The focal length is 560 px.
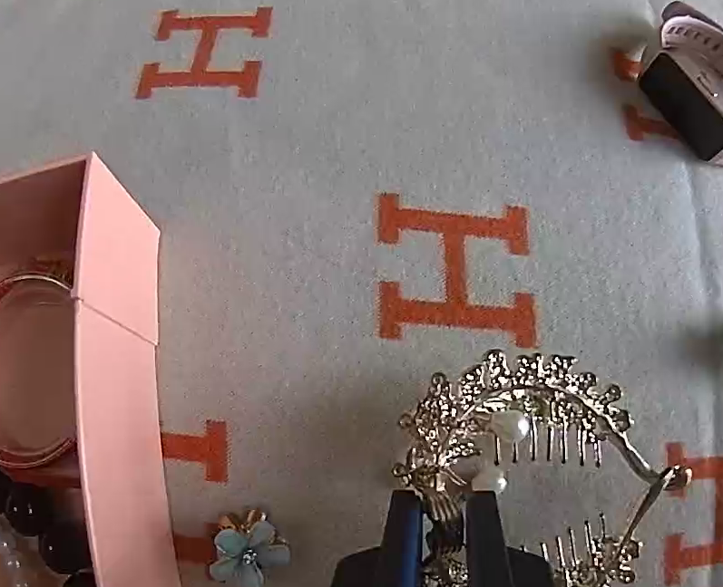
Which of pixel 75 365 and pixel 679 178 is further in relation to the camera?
pixel 679 178

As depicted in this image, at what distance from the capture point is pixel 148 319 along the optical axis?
0.491 ft

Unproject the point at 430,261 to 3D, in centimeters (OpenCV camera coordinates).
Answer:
(2.0, -0.9, 16.1)

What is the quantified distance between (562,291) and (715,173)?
0.272 feet

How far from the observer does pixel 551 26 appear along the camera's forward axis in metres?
0.189

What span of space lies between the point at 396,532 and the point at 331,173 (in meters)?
0.109

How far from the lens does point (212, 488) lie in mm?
143

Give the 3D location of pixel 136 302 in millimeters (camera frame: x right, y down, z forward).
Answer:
(-61, 1, 142)

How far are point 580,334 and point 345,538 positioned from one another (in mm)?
89

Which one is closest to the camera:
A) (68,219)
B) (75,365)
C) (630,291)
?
(75,365)

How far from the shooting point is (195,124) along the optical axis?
0.575ft

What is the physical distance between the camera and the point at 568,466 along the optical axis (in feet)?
0.467

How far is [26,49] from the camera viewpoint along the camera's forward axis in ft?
0.624

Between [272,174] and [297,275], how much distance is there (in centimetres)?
3.5

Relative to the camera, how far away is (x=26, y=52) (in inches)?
7.46

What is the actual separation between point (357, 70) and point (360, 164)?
38mm

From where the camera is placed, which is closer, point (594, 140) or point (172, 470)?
point (172, 470)

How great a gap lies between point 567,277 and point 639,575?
94 mm

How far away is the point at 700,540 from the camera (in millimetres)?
135

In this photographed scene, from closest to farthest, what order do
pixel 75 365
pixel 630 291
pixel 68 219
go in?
1. pixel 75 365
2. pixel 68 219
3. pixel 630 291

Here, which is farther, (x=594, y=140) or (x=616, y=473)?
(x=594, y=140)

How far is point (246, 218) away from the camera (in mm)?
165

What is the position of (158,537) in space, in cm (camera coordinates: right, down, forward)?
(-5.5, 6.1, 12.8)
